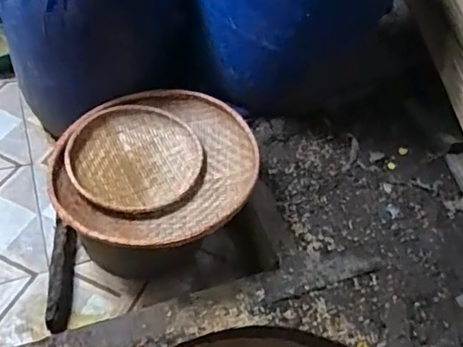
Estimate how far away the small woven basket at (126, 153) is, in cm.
148.7
